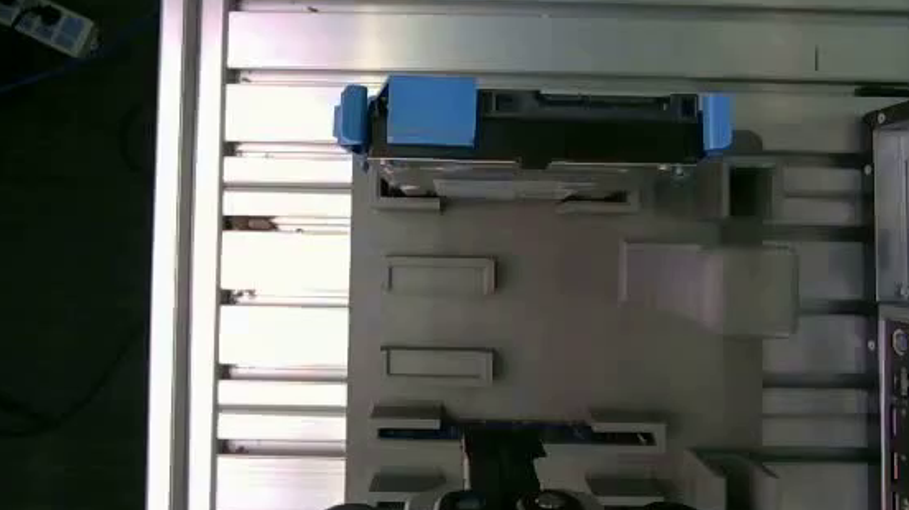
* **gripper opening for the blue block at 432,111 (cm):** 2.6
